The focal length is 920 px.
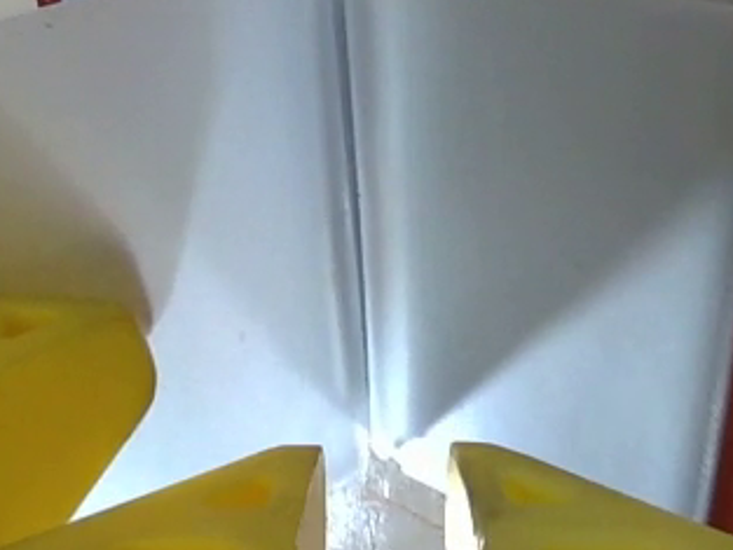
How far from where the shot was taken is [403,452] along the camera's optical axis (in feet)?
0.561

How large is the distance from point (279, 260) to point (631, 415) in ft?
0.182

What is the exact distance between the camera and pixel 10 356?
0.323 ft

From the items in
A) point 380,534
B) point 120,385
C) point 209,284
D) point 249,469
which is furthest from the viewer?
point 380,534

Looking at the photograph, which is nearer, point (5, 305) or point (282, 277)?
point (5, 305)

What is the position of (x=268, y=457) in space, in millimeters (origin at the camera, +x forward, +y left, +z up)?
(89, 9, -17)

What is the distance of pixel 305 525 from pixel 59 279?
0.163ft

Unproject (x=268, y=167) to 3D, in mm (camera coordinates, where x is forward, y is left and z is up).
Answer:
(132, 14, 16)

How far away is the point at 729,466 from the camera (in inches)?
4.77

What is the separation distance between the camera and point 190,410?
137mm

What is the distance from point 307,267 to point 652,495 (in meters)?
0.060

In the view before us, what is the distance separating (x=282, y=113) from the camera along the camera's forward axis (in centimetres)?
13.1

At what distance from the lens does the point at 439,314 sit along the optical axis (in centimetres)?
14.5

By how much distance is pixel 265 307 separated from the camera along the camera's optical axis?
0.468ft

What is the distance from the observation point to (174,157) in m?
0.120

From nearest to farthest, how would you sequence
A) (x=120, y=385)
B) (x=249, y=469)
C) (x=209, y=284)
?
(x=249, y=469) → (x=120, y=385) → (x=209, y=284)

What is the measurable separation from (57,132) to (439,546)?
11.8cm

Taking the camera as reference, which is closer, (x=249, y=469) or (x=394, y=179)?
(x=249, y=469)

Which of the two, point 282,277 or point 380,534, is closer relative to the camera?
point 282,277

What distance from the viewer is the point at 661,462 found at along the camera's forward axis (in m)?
0.128

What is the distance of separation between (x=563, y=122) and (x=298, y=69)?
0.129 feet

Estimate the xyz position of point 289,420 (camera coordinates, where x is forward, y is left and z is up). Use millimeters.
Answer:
(157, 13, -24)

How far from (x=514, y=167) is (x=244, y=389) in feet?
0.181
